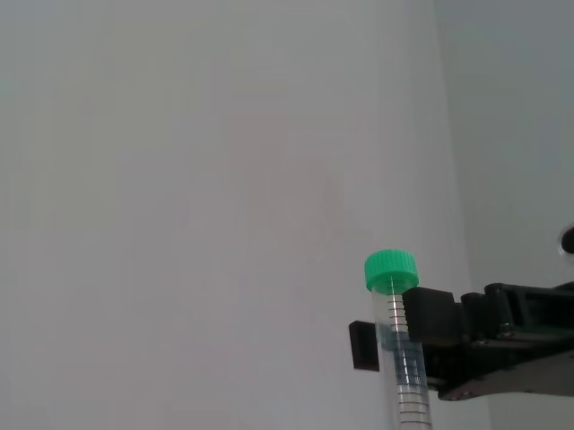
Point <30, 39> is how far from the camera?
0.474m
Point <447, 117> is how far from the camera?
0.822m
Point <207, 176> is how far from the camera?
0.546m
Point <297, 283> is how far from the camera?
0.587m
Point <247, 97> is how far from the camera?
0.605m
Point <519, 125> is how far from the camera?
0.727m
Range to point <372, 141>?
0.719m
